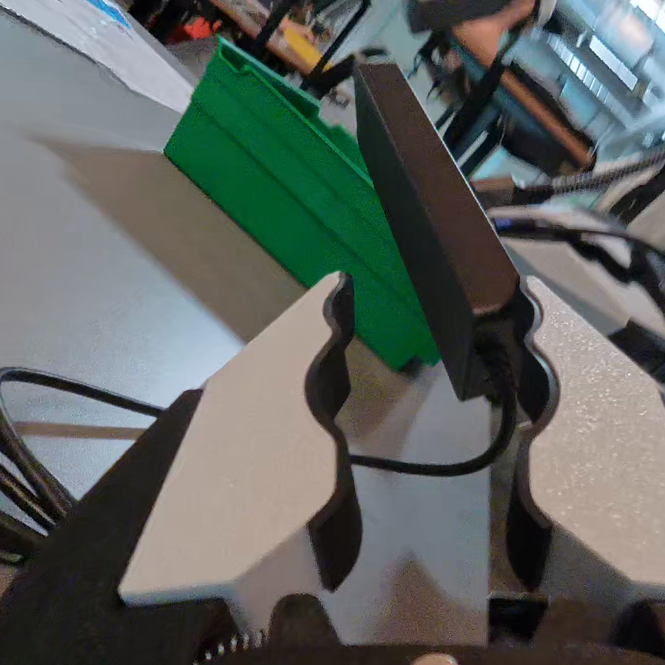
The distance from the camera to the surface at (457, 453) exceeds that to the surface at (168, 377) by 13.4 centimetres.
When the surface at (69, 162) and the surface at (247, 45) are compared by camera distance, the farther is the surface at (247, 45).
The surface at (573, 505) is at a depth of 6.7 centimetres.
